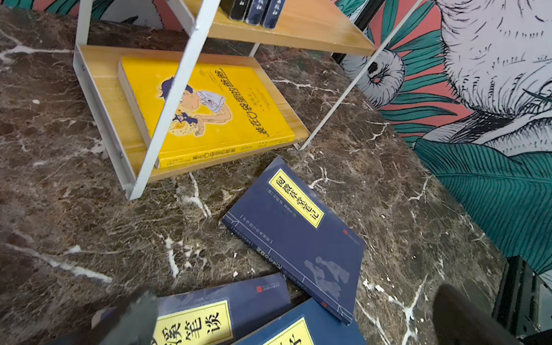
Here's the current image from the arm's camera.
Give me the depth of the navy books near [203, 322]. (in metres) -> 0.269
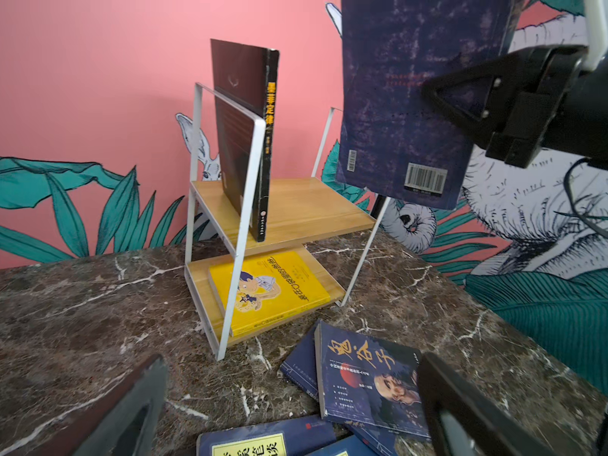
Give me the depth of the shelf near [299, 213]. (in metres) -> 0.443
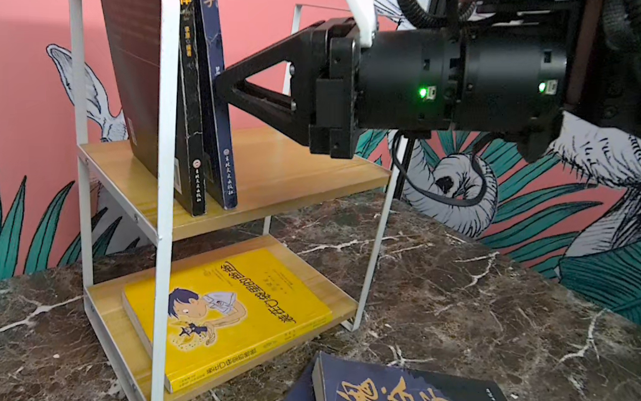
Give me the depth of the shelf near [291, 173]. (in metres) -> 0.449
